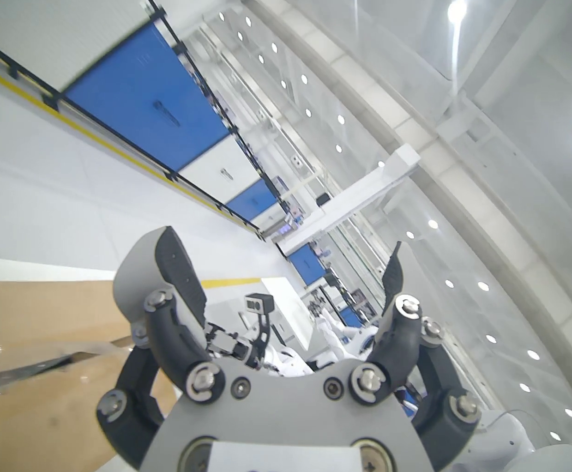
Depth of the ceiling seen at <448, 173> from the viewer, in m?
The ceiling seen at <448, 173> sits about 4.409 m away.

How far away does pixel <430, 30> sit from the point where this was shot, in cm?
328.5 cm from the camera.

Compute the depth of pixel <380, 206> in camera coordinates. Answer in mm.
It's about 6965 mm away.

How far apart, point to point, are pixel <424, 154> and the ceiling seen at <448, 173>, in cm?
Straight line: 61.9 cm.

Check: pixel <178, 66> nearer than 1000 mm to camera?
No

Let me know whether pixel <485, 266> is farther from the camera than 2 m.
Yes

